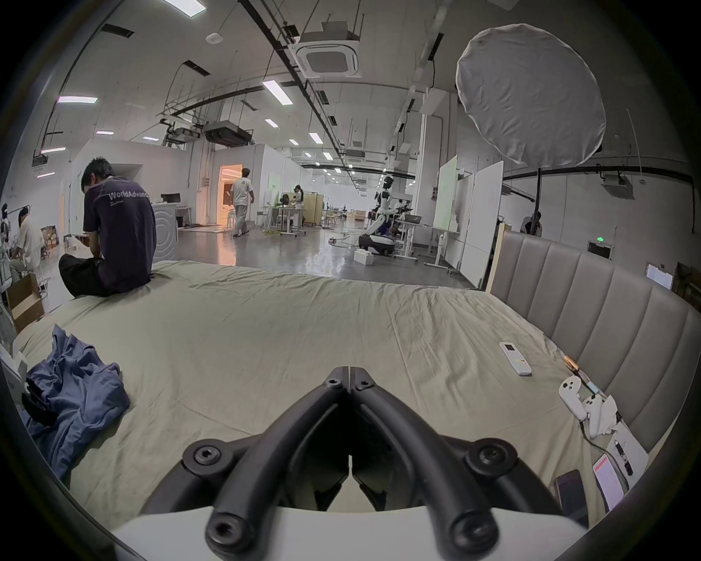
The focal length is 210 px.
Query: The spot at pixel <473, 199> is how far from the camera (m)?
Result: approx. 2.816m
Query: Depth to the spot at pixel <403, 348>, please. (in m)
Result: approx. 0.491m
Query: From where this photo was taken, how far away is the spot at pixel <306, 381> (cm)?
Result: approx. 36.1cm
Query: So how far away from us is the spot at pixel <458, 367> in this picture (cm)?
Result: approx. 42.6cm
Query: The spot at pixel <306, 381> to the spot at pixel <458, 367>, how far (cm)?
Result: approx. 35.1cm
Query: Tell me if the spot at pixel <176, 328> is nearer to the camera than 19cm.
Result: nope
